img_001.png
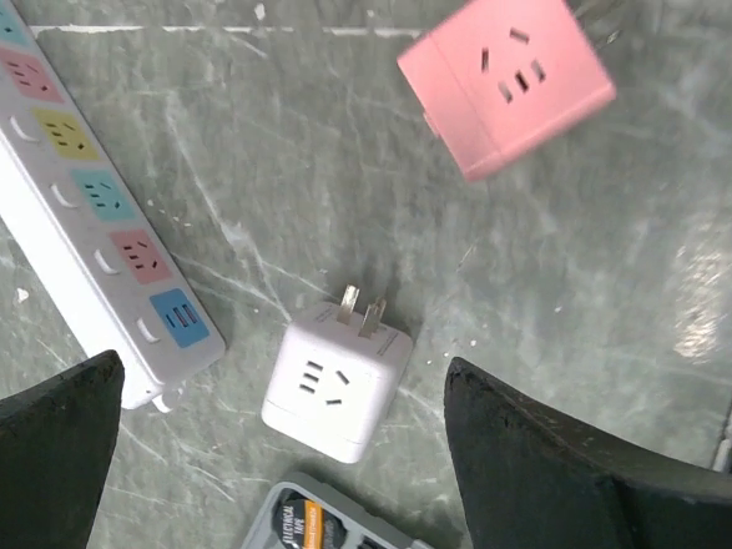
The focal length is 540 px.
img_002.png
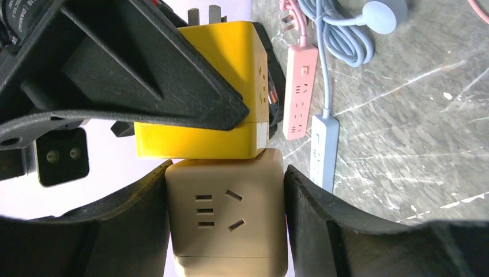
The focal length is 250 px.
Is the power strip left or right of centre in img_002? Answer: Right
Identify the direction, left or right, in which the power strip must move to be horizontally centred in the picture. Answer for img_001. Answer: Right
